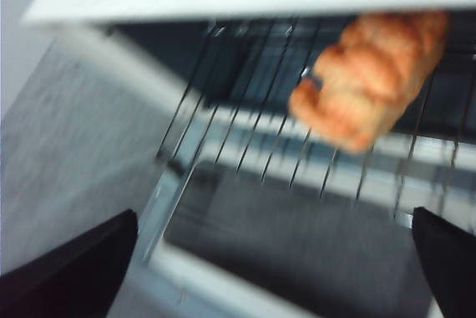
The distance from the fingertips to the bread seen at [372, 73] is 10.8 centimeters.
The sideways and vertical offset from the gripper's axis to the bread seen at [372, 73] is 5.1 centimeters to the right and 2.8 centimeters up.
